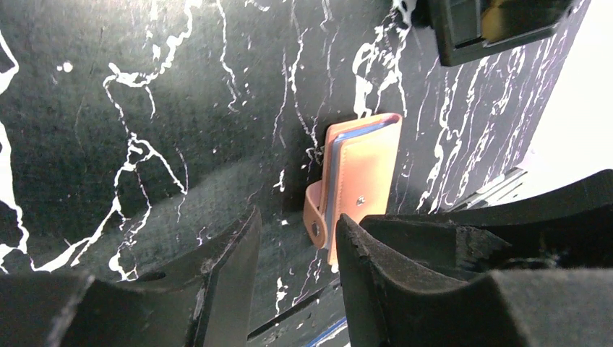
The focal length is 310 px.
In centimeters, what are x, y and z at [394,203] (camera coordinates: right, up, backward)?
(9.6, -2.8, -32.2)

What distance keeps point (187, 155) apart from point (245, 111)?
38 millimetres

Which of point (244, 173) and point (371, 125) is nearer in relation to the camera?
point (244, 173)

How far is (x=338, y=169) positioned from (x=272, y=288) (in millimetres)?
110

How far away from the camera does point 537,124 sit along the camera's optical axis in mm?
581

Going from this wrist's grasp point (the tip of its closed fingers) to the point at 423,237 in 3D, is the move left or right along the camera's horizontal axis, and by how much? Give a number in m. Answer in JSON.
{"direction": "right", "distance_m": 0.072}

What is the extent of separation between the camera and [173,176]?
154mm

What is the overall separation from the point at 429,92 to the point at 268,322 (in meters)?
0.25

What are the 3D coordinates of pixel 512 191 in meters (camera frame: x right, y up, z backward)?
(0.443, -0.030, -0.649)

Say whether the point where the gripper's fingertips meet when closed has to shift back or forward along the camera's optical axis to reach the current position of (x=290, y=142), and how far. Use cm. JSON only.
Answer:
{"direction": "forward", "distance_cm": 4.7}

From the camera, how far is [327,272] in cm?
29.2

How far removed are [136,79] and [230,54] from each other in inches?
1.73

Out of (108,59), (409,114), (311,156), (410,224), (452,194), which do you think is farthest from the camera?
(452,194)

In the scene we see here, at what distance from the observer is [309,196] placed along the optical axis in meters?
0.22

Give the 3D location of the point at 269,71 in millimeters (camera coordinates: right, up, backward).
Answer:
(-16, 56, -166)

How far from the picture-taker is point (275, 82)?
0.17m

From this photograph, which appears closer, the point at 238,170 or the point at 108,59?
the point at 108,59

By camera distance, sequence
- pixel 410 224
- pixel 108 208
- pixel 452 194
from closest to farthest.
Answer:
pixel 108 208 → pixel 410 224 → pixel 452 194

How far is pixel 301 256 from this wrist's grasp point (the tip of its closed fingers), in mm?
114

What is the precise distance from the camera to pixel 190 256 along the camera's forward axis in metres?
0.09

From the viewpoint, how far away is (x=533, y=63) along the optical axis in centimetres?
43.1

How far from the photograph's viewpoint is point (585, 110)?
0.54m

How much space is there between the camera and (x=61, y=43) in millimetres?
108

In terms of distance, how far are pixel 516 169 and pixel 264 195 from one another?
619mm

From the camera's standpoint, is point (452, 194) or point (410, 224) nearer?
point (410, 224)

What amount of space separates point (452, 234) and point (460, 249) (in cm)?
1.2

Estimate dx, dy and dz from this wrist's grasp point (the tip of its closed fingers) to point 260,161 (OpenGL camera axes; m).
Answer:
(-0.022, 0.027, -0.037)
